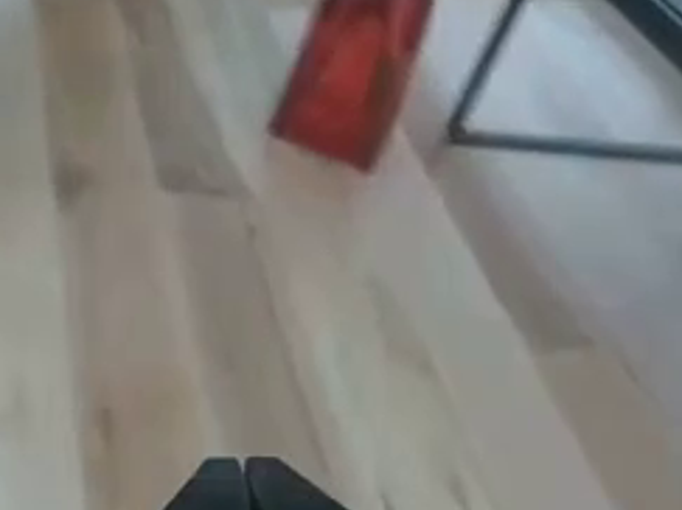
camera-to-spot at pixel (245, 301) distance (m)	0.34
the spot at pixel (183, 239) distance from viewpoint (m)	0.35
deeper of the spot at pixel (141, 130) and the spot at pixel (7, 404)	spot at pixel (141, 130)
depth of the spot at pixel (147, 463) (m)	0.26
